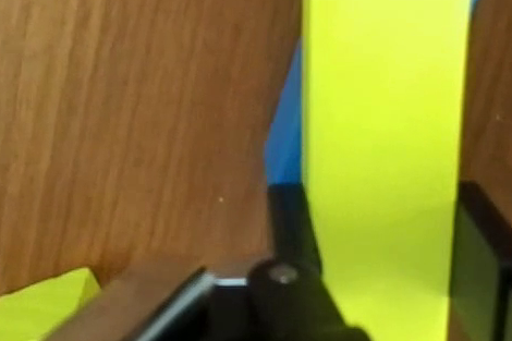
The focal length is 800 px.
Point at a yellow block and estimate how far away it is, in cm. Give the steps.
Location: (387, 3)
Edges: (302, 166), (458, 174)
Size in pixels = sqrt((458 - 302)^2 + (174 - 166)^2) = 156 px
True size: about 3.1 cm
Distance = focal length * true size / size in pixels = 800 * 3.1 / 156 = 15.9 cm
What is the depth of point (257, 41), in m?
0.195
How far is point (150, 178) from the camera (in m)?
0.208
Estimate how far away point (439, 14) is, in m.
0.149
